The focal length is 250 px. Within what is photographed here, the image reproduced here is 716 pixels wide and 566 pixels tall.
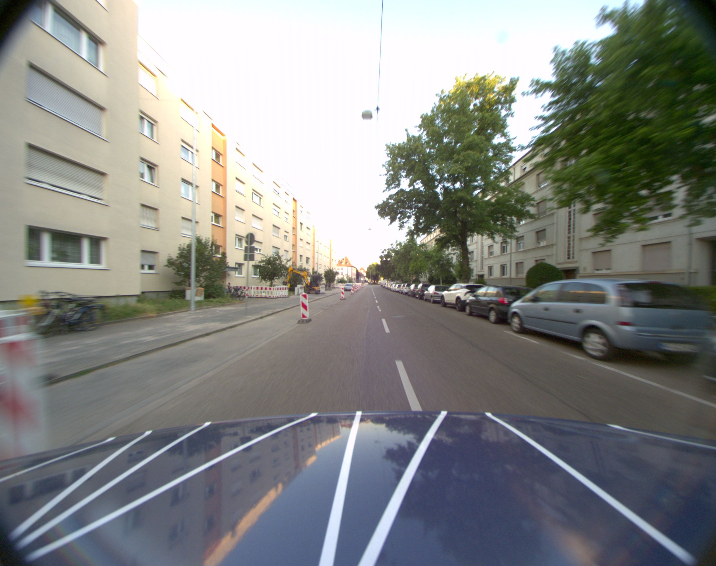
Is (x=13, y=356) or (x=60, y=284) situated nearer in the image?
(x=13, y=356)

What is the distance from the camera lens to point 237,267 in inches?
979

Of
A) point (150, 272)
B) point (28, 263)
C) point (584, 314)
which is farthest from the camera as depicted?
point (150, 272)

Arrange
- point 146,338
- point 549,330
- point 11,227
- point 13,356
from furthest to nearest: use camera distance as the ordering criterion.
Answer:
point 11,227, point 146,338, point 549,330, point 13,356

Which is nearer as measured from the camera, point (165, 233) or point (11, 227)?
point (11, 227)

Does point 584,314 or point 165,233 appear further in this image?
point 165,233

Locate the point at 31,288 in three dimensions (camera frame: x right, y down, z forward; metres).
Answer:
(-11.19, 0.11, 8.60)

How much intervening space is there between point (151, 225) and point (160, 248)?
143cm

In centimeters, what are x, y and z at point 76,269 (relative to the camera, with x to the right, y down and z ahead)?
(-1125, -66, 998)

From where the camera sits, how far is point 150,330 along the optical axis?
27.7ft

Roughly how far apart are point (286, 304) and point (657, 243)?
24140 millimetres

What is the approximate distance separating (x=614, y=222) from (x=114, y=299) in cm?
1998

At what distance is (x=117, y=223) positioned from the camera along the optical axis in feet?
37.0

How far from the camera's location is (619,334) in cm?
442

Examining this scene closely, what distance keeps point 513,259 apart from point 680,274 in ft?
55.4

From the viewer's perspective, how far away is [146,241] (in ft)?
50.0

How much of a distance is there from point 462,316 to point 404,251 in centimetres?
3582

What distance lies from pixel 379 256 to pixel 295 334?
68470 millimetres

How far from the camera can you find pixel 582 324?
5.10 metres

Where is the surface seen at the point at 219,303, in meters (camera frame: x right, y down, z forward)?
(-8.69, 1.06, 15.59)

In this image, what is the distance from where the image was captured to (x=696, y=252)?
13603mm

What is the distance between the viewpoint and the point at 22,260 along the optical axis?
27.3 ft

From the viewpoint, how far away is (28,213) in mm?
8483
